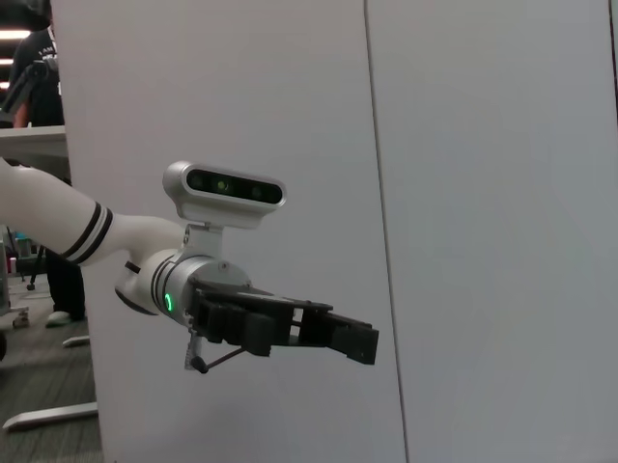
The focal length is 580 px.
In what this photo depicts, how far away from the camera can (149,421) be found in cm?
78.9

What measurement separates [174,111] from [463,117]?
1.373 feet

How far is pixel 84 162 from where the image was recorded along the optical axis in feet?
2.50

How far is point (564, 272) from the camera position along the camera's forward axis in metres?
0.93

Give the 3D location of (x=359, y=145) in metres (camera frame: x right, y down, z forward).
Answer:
(0.063, -0.126, 0.838)

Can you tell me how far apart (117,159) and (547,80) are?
0.64m

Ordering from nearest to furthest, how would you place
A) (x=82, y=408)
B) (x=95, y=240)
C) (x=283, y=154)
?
1. (x=95, y=240)
2. (x=283, y=154)
3. (x=82, y=408)

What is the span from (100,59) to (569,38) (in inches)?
26.83

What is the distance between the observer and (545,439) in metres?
0.94

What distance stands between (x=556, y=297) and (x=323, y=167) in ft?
1.40

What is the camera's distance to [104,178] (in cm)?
76.8

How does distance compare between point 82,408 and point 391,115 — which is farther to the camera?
point 82,408

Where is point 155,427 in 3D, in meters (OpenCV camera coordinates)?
(-0.214, 0.262, 0.791)

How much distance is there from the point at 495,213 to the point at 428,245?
0.12 meters

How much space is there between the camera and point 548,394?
3.062 feet

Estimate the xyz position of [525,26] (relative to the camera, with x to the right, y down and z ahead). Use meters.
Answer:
(0.314, -0.309, 0.883)

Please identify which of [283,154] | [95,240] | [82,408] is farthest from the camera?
[82,408]

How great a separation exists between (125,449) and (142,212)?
31.5 cm

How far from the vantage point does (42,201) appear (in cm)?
53.9

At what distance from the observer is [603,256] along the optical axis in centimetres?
93.8

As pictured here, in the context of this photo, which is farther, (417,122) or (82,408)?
(82,408)

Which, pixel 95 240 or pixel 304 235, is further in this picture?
pixel 304 235

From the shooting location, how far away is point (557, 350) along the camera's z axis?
0.93 metres
